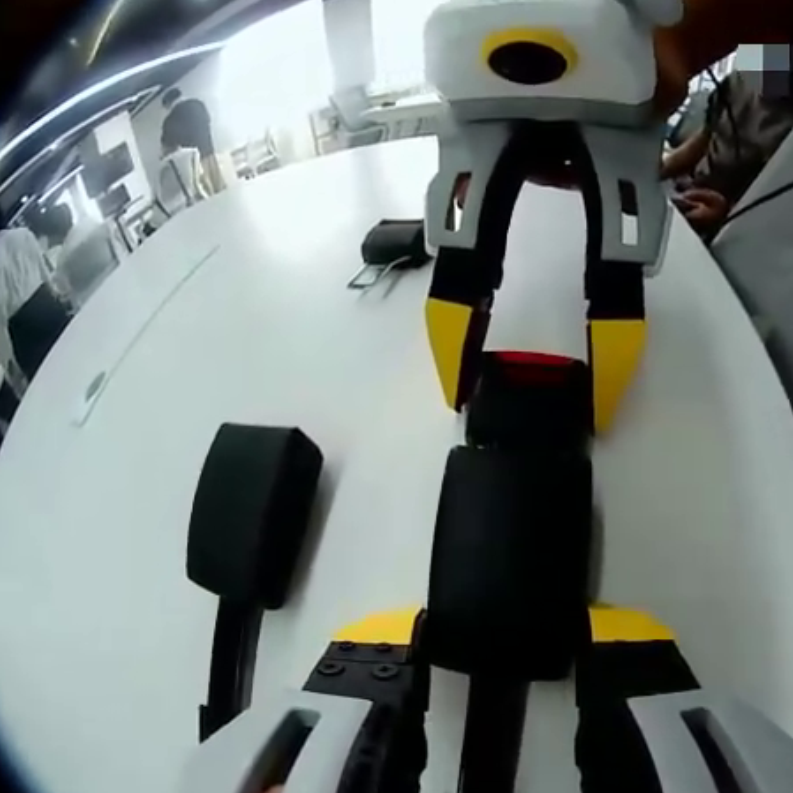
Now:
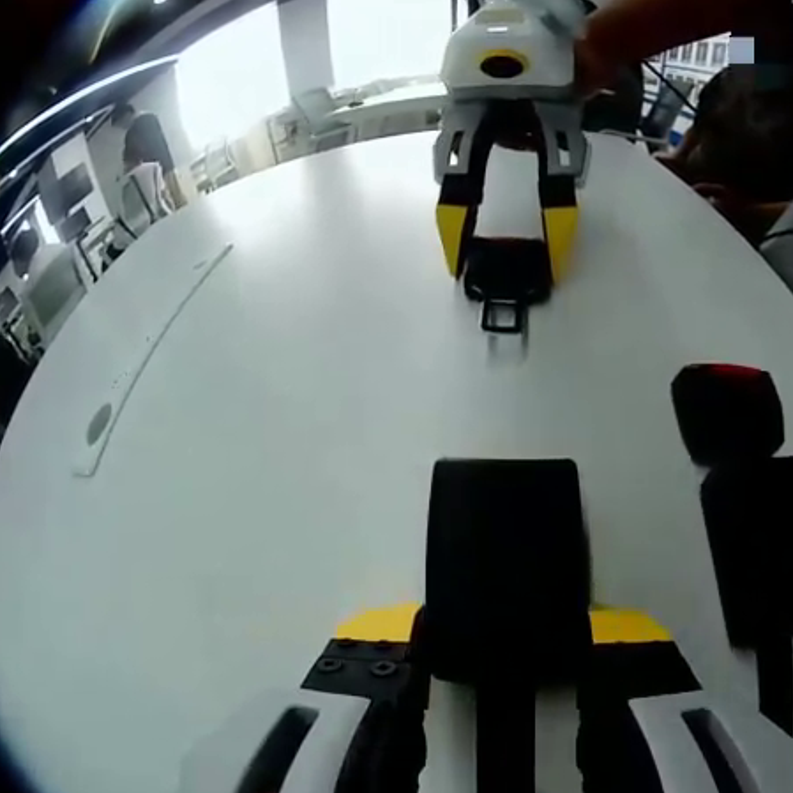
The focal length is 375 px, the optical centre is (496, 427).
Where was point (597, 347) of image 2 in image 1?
hidden
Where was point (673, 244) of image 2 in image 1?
hidden
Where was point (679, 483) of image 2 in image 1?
hidden
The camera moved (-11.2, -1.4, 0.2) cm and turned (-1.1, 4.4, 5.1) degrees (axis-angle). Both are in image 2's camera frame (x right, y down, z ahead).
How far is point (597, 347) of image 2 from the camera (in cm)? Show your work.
Same point in image 1: hidden, so can't triangulate
Depth by eye ≈ 20.0 cm
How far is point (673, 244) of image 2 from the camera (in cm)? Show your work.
Same point in image 1: hidden, so can't triangulate
Depth by eye ≈ 27.3 cm
